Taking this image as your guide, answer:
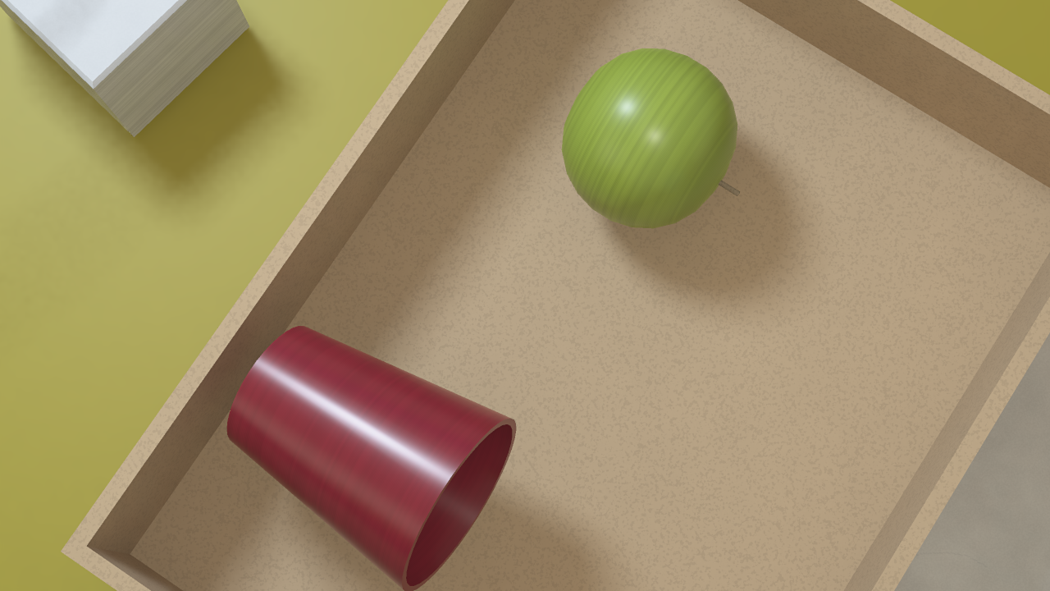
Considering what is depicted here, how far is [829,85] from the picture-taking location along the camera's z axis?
31.22 inches

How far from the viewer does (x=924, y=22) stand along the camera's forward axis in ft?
2.372

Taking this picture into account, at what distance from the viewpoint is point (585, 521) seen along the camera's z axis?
0.752 metres

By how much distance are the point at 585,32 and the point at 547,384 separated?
17.6cm

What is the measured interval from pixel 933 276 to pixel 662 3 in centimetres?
18.8

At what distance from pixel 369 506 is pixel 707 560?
177mm

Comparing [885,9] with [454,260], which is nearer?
[885,9]

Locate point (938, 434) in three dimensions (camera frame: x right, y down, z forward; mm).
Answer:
(193, 65, 758)

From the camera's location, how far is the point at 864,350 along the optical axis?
76.6 centimetres

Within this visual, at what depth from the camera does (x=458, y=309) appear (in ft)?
2.537

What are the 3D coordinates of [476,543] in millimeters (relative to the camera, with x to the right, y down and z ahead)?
(-23, 115, 751)

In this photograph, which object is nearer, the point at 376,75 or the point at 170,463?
the point at 170,463

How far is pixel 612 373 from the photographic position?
0.766 metres

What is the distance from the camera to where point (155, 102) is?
2.577ft

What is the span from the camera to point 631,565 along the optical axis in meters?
0.748

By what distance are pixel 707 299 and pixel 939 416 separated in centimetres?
12.1

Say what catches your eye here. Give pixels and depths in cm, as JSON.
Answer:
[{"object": "cup", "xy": [372, 449], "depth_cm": 65.7}]
